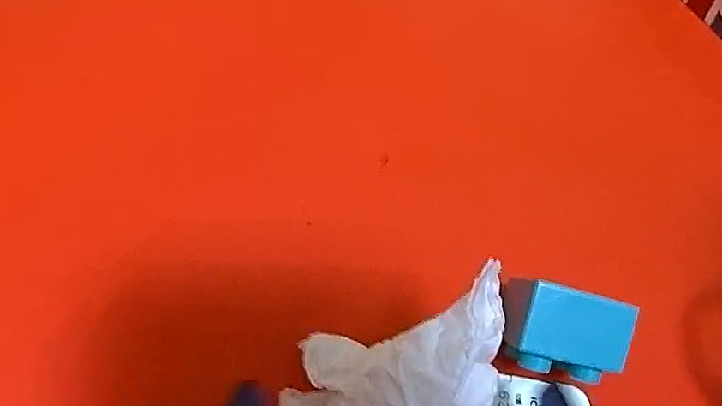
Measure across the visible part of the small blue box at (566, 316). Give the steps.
True size ≈ 2.1 cm
Endpoints: (553, 366), (574, 289)
Size in the image = √((574 − 553)² + (366 − 289)²) = 80 px
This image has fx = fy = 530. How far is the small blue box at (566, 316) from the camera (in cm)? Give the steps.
Depth = focal length × true size / size in the image = 530 × 2.1 / 80 = 13.9 cm
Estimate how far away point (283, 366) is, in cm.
14.5
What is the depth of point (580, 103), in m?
0.24
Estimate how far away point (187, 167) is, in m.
0.18
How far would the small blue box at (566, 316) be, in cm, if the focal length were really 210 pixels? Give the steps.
Depth = focal length × true size / size in the image = 210 × 2.1 / 80 = 5.5 cm
